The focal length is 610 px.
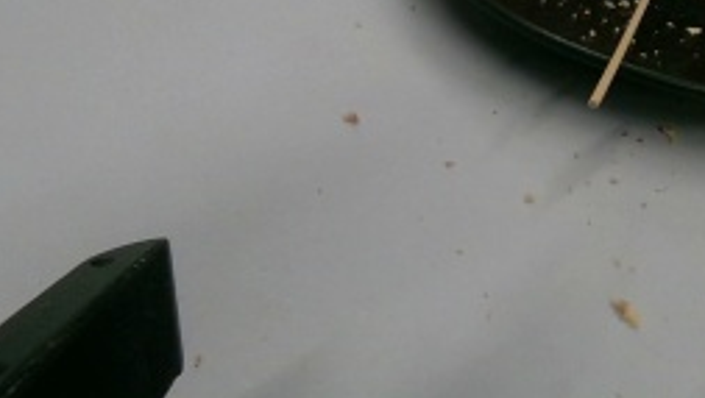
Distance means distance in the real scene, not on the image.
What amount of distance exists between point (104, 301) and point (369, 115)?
11.9 cm

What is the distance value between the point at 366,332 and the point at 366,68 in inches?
3.73

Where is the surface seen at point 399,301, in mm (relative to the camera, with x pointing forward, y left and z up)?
(141, -11, -24)

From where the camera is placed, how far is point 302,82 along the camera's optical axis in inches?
7.51

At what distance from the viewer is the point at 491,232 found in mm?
155

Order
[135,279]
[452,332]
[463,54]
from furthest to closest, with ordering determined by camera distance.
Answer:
[463,54], [452,332], [135,279]

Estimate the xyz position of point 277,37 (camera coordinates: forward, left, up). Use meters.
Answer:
(0.206, 0.025, 0.054)

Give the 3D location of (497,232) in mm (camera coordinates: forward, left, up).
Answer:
(155, -38, -9)

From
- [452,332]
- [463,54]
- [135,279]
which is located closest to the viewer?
[135,279]

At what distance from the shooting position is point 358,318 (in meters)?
0.138

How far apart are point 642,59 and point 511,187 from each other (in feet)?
0.188

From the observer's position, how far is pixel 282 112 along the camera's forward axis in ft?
0.596

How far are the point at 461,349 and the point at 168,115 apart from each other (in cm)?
10.7

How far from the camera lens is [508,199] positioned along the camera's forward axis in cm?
16.2

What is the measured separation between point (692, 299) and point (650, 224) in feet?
0.077

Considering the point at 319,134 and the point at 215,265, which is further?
the point at 319,134

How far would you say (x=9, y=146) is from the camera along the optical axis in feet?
0.555

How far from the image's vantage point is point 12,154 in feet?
0.550

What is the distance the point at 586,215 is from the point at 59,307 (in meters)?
0.131

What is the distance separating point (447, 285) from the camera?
5.68 inches

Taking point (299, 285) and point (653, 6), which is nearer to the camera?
point (299, 285)

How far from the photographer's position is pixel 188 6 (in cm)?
21.5
